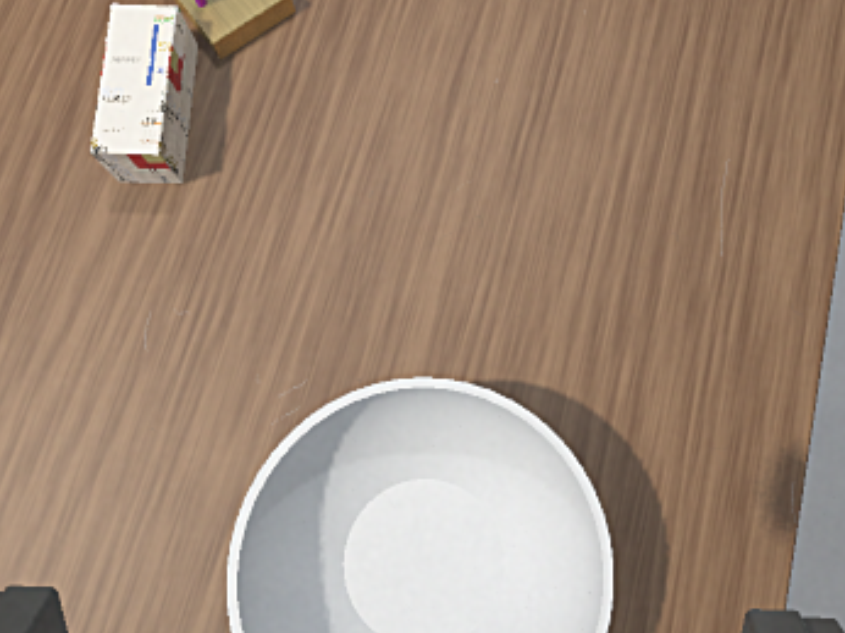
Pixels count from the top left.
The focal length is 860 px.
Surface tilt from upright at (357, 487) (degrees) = 52
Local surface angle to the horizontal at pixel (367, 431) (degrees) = 55
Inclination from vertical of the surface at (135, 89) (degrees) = 90
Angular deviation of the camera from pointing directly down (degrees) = 12
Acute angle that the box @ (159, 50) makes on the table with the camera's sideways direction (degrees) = 88
